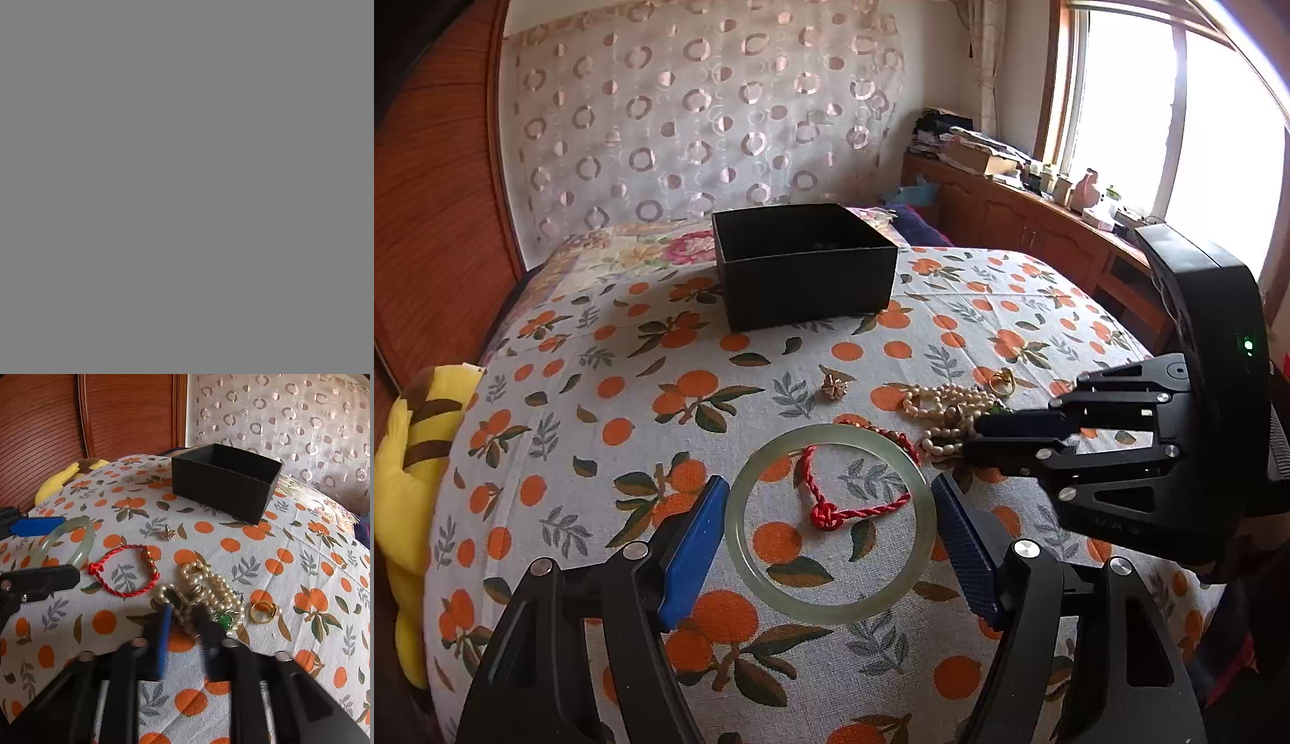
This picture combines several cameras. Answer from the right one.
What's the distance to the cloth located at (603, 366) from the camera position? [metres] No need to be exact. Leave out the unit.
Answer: 0.21
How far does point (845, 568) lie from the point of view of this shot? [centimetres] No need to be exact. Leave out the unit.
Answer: 14
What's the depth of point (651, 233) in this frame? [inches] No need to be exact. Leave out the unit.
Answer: 43
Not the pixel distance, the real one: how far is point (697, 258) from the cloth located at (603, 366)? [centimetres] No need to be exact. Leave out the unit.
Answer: 86
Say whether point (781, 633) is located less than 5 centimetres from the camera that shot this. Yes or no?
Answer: no
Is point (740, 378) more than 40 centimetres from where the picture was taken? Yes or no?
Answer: no
